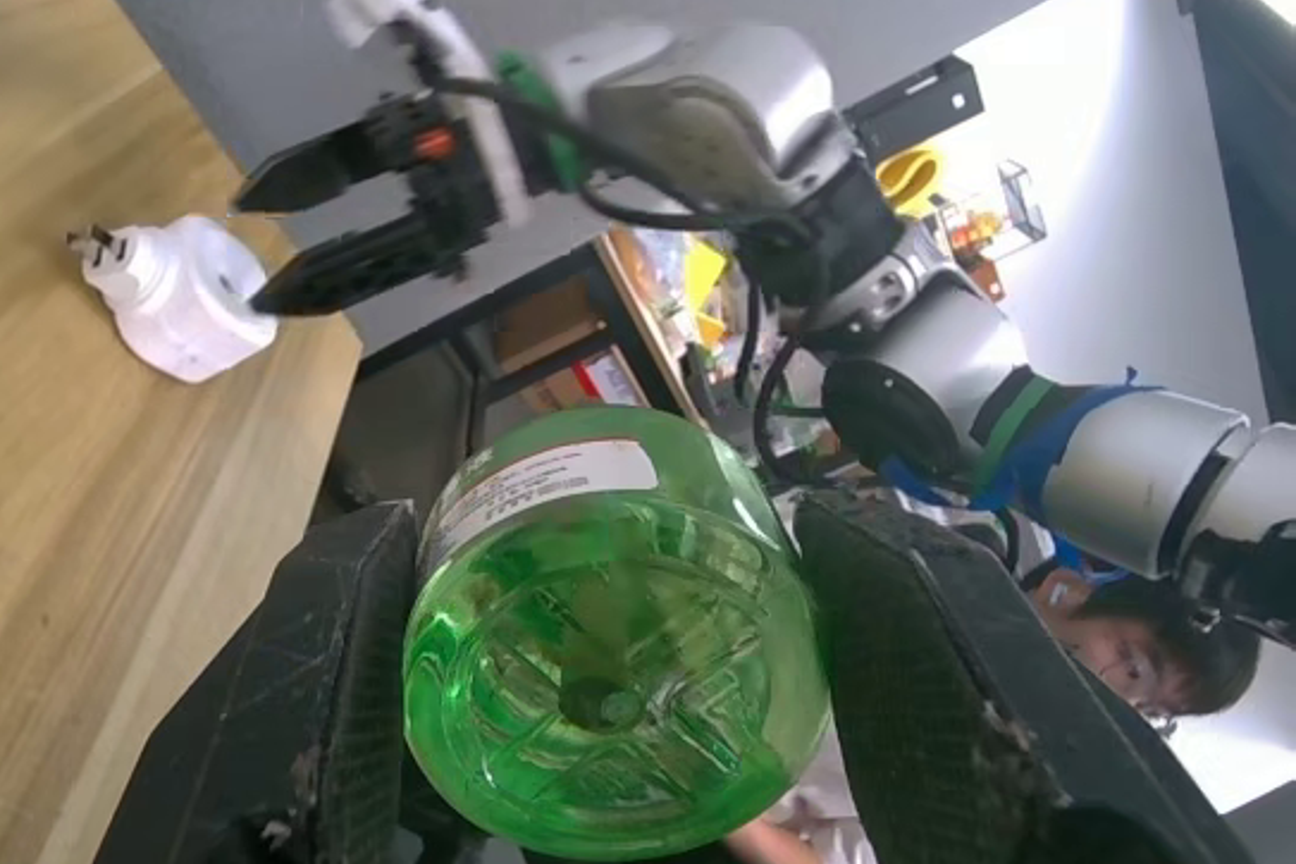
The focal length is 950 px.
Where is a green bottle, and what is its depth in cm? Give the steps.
Pixel: (619, 695)
Edges: (604, 409), (622, 858)
Size in the image = sqrt((622 - 604)^2 + (858 - 409)^2) = 449 px
Actual size ≈ 4.8 cm
Depth = focal length * actual size / size in the image = 950 * 4.8 / 449 = 10.2 cm
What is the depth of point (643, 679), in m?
0.09
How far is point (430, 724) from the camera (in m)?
0.10
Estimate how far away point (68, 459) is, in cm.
31.8
